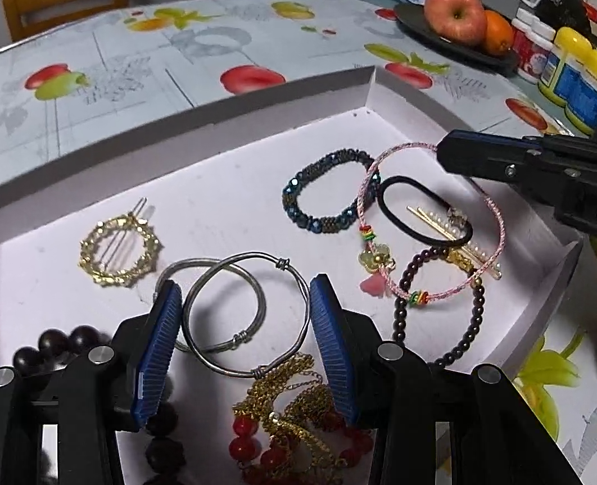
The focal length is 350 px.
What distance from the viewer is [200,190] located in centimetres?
18.3

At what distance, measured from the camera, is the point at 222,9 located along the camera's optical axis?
1.271 feet

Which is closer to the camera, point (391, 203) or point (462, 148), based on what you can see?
point (462, 148)

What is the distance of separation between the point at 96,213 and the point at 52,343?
0.264ft

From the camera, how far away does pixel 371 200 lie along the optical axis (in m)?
0.195

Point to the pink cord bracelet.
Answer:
(480,201)

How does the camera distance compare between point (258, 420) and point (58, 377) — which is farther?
point (258, 420)

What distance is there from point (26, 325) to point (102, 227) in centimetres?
6.5

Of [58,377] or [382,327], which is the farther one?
[382,327]

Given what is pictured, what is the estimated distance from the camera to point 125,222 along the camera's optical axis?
0.524 feet

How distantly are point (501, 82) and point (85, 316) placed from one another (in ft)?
1.604

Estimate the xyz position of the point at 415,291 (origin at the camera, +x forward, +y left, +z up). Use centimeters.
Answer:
(15.4, -5.5, -2.3)

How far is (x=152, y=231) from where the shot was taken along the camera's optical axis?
16.2 centimetres

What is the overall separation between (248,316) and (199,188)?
3.13 inches

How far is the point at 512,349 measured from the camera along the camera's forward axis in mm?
132

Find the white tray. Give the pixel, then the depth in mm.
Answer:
(157, 128), 164 mm

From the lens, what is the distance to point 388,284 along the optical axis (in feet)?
0.531

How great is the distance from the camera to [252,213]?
0.179 meters

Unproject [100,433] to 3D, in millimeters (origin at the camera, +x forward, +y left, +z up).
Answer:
(51, 36, -38)
